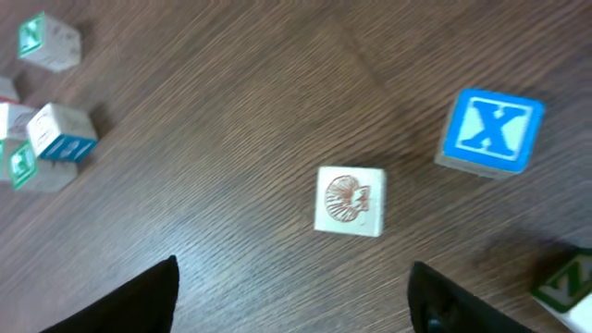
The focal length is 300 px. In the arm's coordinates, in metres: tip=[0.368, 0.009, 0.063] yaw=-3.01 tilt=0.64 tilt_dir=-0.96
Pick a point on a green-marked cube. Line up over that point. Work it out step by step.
Green-marked cube: at (566, 279)
Where the gripper would land: (336, 246)
Gap right in the image: about 0.095 m
Gap up in the image: about -0.007 m
Image right, in the arm's axes = (cos(yaw), sin(yaw)) = (cos(-3.01), sin(-3.01)) = (-0.991, -0.131)
Image up, in the arm's axes = (-sin(yaw), cos(yaw)) = (0.131, -0.991)
Move = gap right * image right + gap up * image up = 0.095 * (-0.991, -0.131) + (-0.007) * (0.131, -0.991) = (-0.095, -0.006) m
New position = tip + move = (0.368, 0.009) + (-0.095, -0.006) = (0.273, 0.003) m
Length of the move = sqrt((-0.095)^2 + (-0.006)^2) = 0.095 m
Lined up before the move (within 0.02 m)? 0.095 >= 0.02, so no
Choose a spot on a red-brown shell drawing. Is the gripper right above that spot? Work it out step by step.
Red-brown shell drawing: at (350, 201)
Where the gripper would land: (336, 246)
Gap right in the image: about 0.011 m
Gap up in the image: about 0.025 m
Image right, in the arm's axes = (cos(yaw), sin(yaw)) = (cos(-3.01), sin(-3.01)) = (-0.991, -0.131)
Image up, in the arm's axes = (-sin(yaw), cos(yaw)) = (0.131, -0.991)
Move = gap right * image right + gap up * image up = 0.011 * (-0.991, -0.131) + 0.025 * (0.131, -0.991) = (-0.008, -0.026) m
New position = tip + move = (0.368, 0.009) + (-0.008, -0.026) = (0.360, -0.017) m
Length of the move = sqrt((-0.008)^2 + (-0.026)^2) = 0.027 m
Lined up (within 0.02 m)? 0.027 >= 0.02, so no
